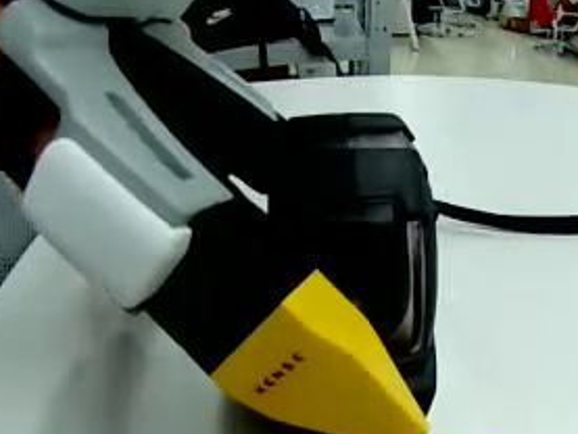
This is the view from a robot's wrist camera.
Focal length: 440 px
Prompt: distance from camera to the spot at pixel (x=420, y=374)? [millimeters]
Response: Around 113 millimeters

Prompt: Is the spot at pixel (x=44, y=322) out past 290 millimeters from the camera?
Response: No

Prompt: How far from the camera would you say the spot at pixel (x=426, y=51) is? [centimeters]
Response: Around 387 centimeters

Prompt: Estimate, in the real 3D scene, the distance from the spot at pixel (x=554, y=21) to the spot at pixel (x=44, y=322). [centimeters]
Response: Around 530 centimeters

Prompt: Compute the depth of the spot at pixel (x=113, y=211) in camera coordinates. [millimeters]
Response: Around 74 millimeters

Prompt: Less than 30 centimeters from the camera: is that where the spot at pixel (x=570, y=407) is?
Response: Yes

